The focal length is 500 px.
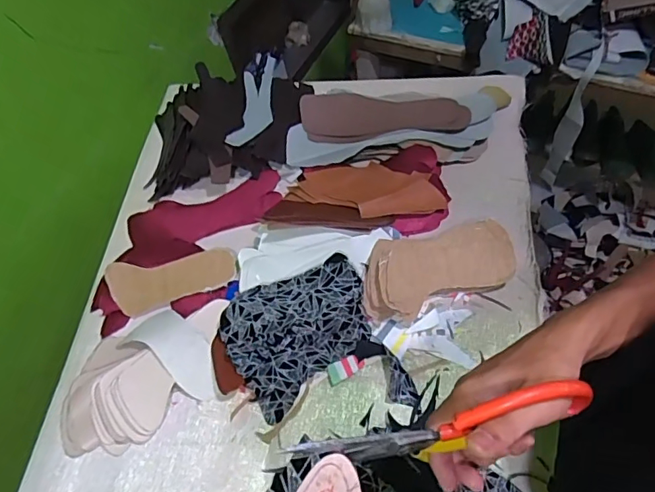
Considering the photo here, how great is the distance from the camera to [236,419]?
590mm

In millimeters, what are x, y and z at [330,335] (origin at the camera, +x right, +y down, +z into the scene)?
(5, 108, 606)

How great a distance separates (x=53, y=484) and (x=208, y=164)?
42.6cm

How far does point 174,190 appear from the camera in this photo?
76.9 centimetres

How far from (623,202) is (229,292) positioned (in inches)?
50.07

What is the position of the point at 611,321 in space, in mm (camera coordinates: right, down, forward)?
(202, 54, 337)

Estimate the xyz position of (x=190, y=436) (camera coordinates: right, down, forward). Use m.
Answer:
(-0.154, 0.219, 0.594)

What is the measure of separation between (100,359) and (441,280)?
1.420 feet

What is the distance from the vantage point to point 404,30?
1.06 meters

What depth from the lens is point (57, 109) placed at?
0.91 m

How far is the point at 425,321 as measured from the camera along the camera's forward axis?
23.87 inches

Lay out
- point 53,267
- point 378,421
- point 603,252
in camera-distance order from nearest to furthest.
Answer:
1. point 378,421
2. point 53,267
3. point 603,252

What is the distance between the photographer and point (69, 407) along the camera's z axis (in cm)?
61.3

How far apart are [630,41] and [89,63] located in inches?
39.99

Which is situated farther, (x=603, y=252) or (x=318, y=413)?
(x=603, y=252)

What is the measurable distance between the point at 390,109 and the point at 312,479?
568 millimetres

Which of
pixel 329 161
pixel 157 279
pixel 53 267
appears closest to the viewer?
pixel 157 279

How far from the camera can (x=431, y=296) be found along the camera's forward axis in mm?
626

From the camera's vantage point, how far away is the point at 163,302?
67.1 cm

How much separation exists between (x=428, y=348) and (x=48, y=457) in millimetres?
449

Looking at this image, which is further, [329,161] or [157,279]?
[329,161]

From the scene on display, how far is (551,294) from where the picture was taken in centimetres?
131.6
